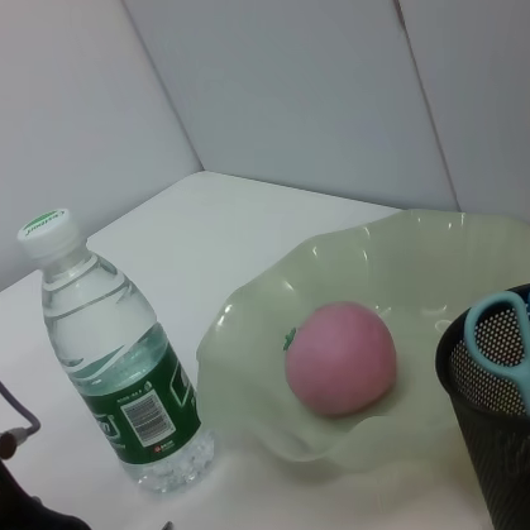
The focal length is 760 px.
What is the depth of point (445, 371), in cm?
29.7
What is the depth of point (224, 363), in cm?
47.5
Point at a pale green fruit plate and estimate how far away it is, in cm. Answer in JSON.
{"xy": [418, 266], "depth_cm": 50.8}
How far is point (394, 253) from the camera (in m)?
0.52
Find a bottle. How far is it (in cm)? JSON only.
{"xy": [117, 357], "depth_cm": 41.7}
